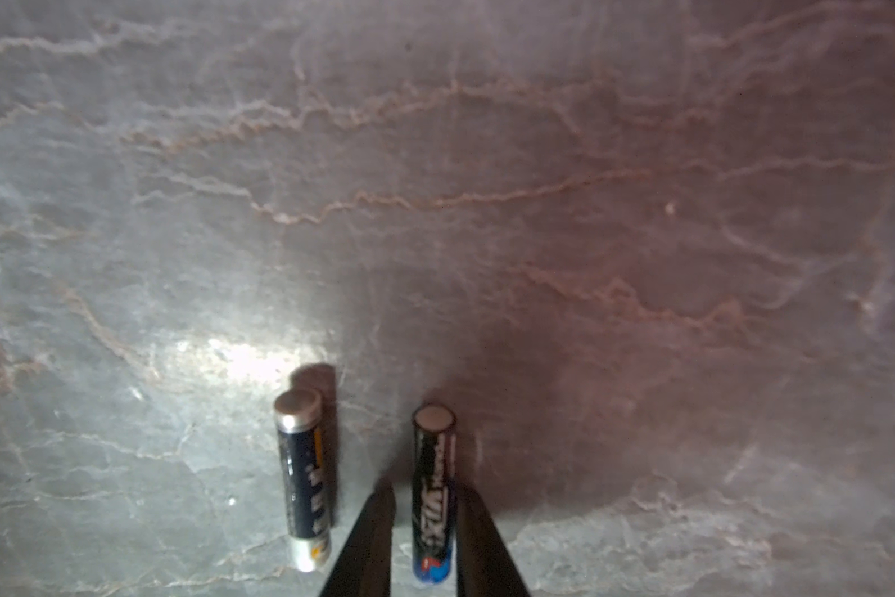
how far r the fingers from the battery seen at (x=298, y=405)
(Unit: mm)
Something like 42 millimetres.

